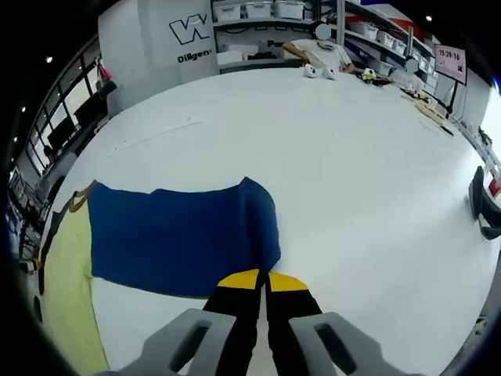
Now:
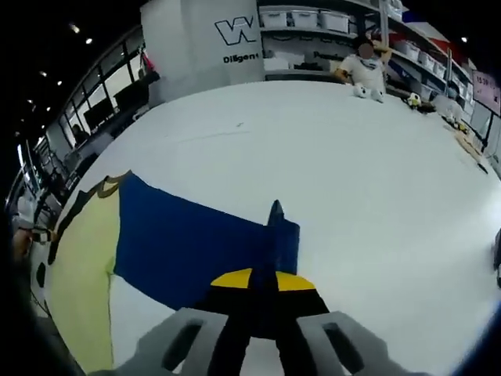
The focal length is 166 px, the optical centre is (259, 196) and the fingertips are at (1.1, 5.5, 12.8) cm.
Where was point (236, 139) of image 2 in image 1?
[195, 130]
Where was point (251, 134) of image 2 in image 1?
[209, 124]
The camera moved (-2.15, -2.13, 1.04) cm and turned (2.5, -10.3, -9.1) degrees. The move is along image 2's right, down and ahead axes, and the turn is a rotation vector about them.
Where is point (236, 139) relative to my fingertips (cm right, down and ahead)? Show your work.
Match in image 1: (195, 130)
Lens distortion: too large to triangulate
Depth ≈ 29.8 cm
Right of the camera ≈ -4.4 cm
Down from the camera ≈ -10.8 cm
From the fingertips = (right, down, depth) - fingertips = (-4.4, -10.8, 29.8) - (1.1, 5.5, 12.8) = (-5.5, -16.3, 17.0) cm
Would the fingertips close on that exact spot? no
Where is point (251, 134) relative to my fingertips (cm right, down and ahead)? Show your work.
Match in image 1: (209, 124)
Lens distortion: small
With the camera's turn undone = (209, 124) rotated by (-2.5, 10.3, 9.1) degrees = (251, 130)
Disparity in y = 130 - 134 = -4 px, too small to triangulate
Depth ≈ 30.3 cm
Right of the camera ≈ -1.4 cm
Down from the camera ≈ -11.9 cm
From the fingertips = (right, down, depth) - fingertips = (-1.4, -11.9, 30.3) - (1.1, 5.5, 12.8) = (-2.5, -17.4, 17.5) cm
Would the fingertips close on that exact spot? no
